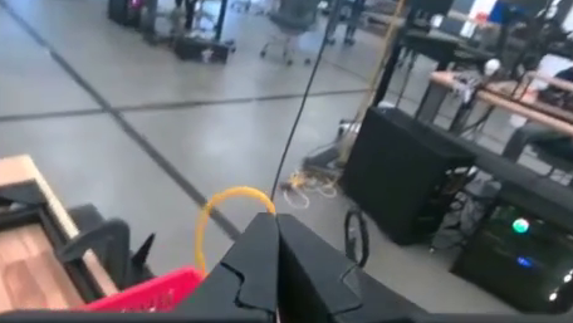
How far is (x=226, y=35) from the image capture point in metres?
5.037

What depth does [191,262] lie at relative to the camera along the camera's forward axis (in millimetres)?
1754

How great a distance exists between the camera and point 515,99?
228.5 cm

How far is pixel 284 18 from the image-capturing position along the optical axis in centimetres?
487.6

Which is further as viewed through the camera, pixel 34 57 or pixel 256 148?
pixel 34 57

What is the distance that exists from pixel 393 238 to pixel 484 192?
0.607 meters

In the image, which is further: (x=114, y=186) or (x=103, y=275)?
(x=114, y=186)

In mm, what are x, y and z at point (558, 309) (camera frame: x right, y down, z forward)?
(1261, 693, 2049)

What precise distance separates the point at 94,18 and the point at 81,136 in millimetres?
3021

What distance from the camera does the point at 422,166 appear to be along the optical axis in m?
2.145

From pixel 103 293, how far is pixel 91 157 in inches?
77.79

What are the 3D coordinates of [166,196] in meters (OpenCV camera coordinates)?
(-0.633, 0.185, 2.094)

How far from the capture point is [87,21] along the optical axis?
452.6cm

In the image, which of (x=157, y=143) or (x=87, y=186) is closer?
(x=87, y=186)

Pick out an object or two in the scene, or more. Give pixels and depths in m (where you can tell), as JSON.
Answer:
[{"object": "thin yellow-orange rubber band", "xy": [220, 197]}, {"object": "red tray", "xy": [142, 297], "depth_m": 0.259}]

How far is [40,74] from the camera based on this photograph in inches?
115.74

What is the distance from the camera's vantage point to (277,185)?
253.4 cm

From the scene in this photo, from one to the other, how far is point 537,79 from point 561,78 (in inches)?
10.05
